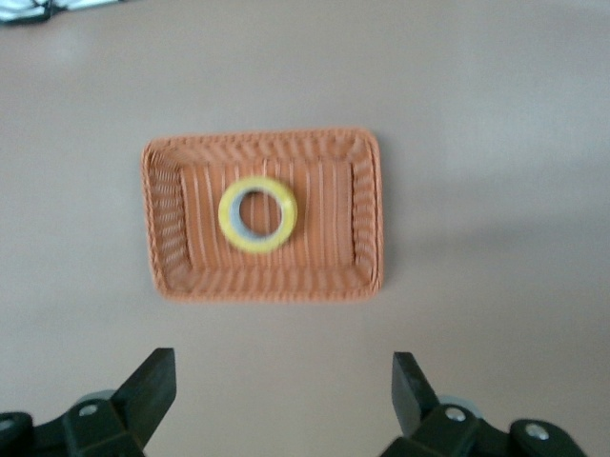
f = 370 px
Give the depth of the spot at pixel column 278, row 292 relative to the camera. approximately 55.2 cm
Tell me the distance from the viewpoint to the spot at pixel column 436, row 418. approximately 10.4 cm
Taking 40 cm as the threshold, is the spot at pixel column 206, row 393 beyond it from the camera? yes
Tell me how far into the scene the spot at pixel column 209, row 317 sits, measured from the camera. approximately 62.3 cm
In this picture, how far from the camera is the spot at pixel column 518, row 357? approximately 59.0 cm
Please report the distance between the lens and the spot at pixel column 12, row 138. approximately 60.7 cm
